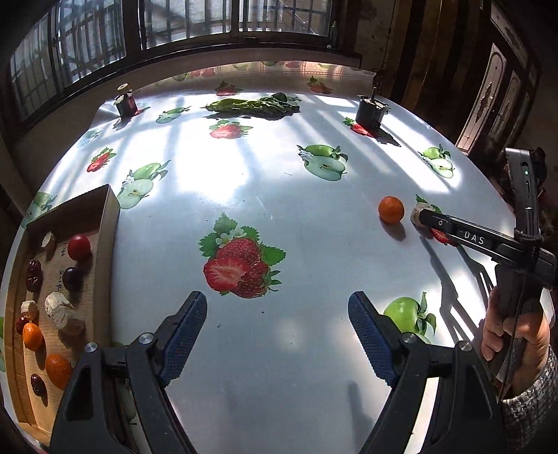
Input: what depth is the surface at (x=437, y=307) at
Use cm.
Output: Its depth is about 16.3 centimetres.
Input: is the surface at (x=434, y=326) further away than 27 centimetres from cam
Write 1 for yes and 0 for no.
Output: 0
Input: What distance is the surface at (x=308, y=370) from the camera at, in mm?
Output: That's 135 millimetres.
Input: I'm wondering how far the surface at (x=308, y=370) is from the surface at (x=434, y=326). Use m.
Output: Straight line: 0.130 metres.
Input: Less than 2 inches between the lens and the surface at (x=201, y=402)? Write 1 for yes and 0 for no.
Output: 0
